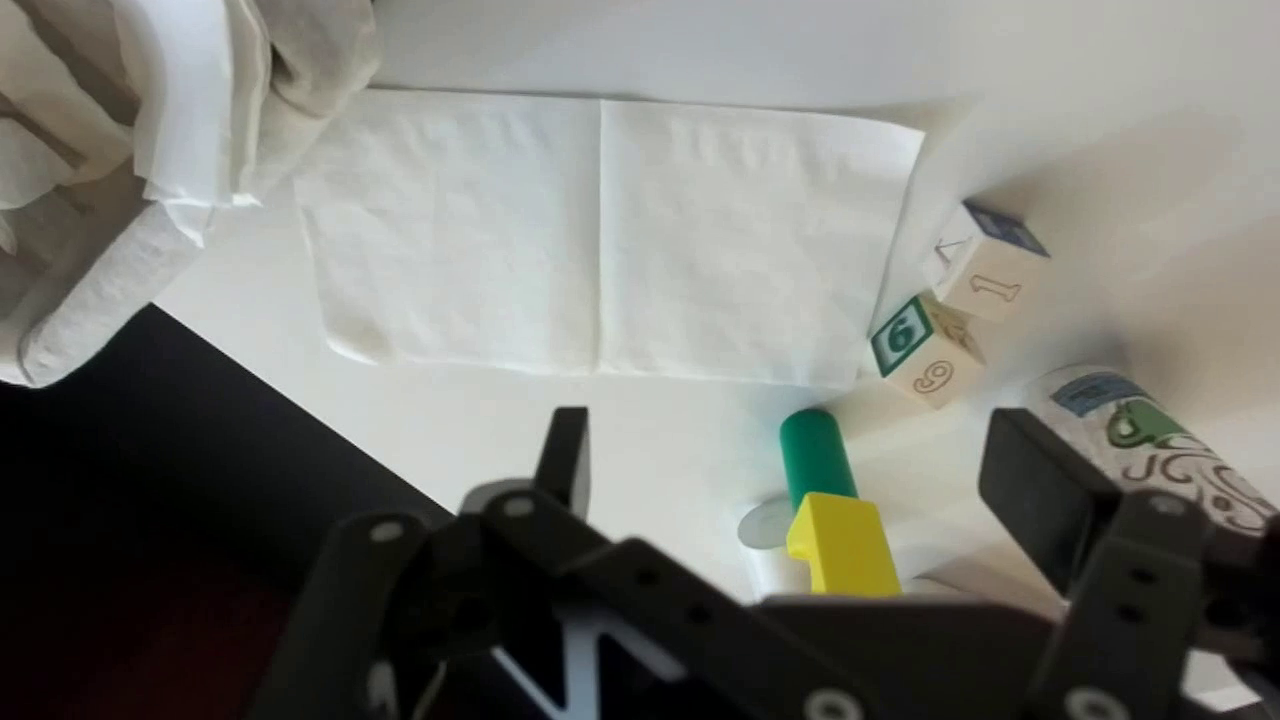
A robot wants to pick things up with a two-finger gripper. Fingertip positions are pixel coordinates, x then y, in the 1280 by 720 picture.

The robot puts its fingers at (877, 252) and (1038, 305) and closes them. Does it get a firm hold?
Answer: Yes

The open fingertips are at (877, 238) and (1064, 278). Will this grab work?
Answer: Yes

